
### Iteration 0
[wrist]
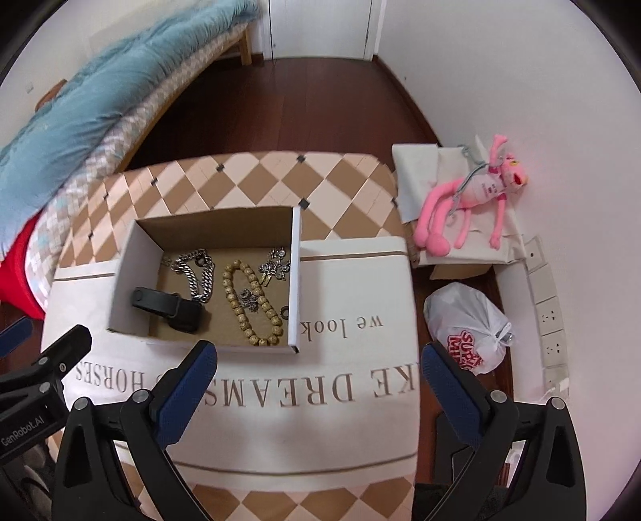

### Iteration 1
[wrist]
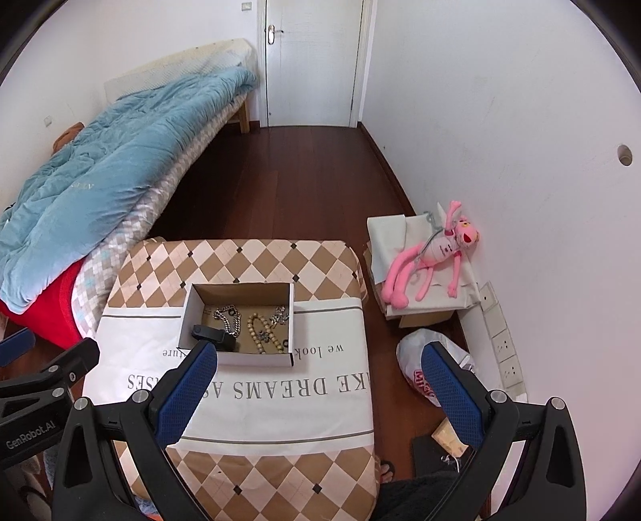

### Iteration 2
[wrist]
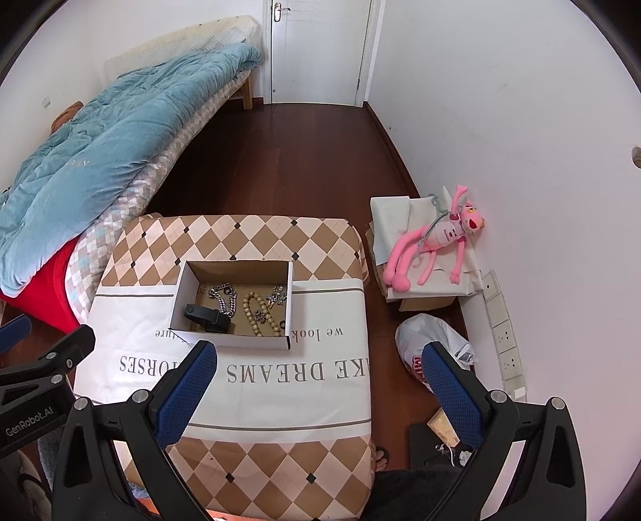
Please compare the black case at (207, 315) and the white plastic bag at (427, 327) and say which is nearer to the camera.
black case
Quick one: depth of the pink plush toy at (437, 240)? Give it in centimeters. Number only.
78.3
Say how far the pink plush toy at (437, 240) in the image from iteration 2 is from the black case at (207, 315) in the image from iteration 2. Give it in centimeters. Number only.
74.9
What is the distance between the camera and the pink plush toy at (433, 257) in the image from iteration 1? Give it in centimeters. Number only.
81.2
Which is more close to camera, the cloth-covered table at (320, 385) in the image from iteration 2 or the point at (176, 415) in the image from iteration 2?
point at (176, 415) in the image from iteration 2
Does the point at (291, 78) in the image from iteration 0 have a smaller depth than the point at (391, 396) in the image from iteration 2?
No
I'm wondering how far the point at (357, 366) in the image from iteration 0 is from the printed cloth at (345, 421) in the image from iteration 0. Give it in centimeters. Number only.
5.7
